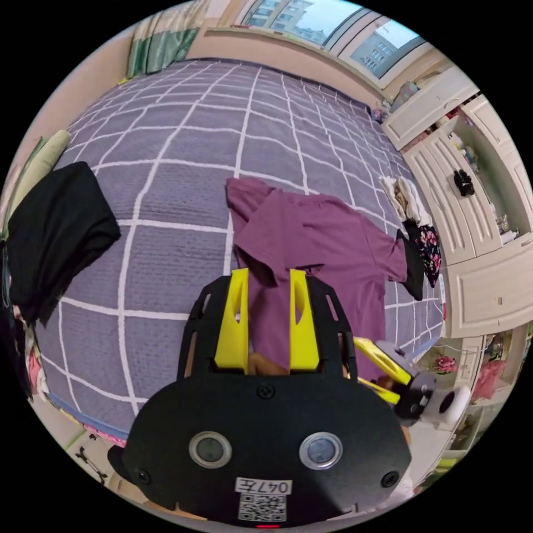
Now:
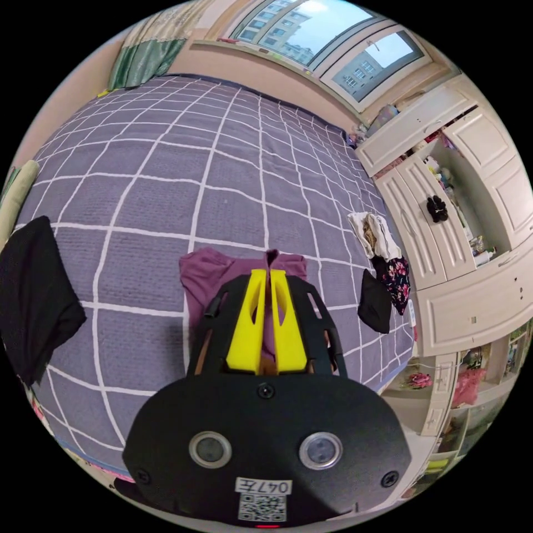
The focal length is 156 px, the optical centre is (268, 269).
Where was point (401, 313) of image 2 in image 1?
[432, 285]
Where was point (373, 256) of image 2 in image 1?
[405, 219]
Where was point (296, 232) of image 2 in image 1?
[332, 181]
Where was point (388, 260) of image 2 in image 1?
[420, 226]
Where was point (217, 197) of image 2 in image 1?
[257, 143]
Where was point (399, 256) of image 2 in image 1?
[430, 224]
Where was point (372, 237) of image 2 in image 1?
[404, 200]
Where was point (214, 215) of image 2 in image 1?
[255, 156]
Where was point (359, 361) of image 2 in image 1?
[395, 320]
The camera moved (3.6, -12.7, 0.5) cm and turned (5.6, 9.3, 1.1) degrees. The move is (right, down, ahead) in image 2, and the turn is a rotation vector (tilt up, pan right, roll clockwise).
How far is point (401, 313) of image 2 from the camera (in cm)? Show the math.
Same point in image 1: (432, 285)
Lens distortion: too large to triangulate
Estimated depth ≈ 70.4 cm
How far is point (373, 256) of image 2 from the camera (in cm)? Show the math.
Same point in image 1: (405, 219)
Lens distortion: too large to triangulate
Estimated depth ≈ 66.5 cm
